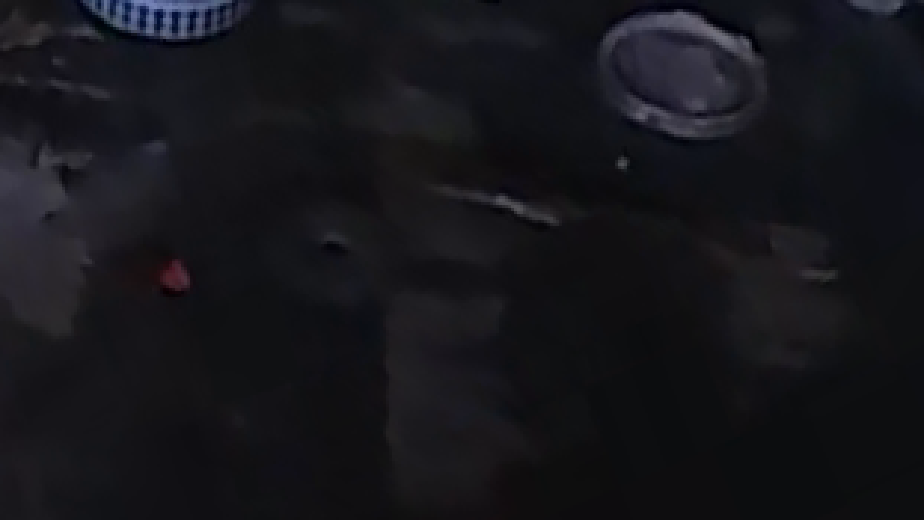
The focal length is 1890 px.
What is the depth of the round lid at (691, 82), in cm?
104.2
